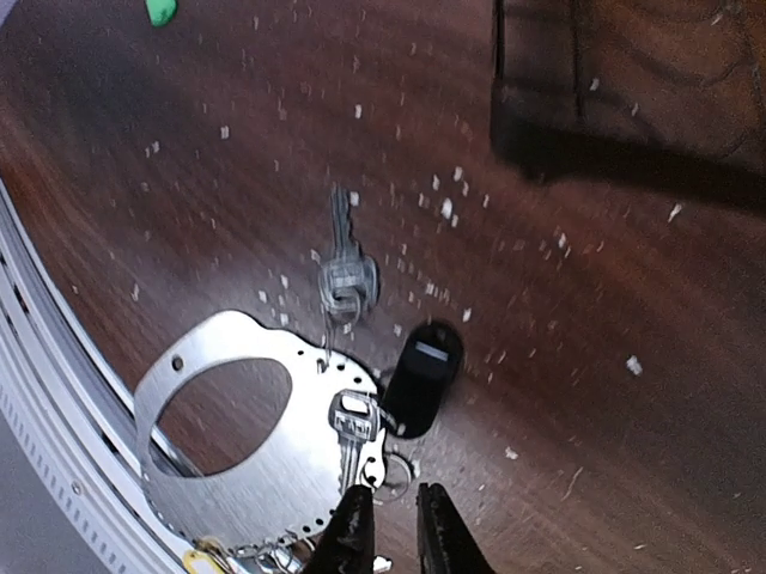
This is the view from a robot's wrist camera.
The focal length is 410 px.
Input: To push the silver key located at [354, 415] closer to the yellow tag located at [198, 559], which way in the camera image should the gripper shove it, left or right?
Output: left
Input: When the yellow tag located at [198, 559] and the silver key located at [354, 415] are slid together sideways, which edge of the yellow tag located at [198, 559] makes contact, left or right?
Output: right
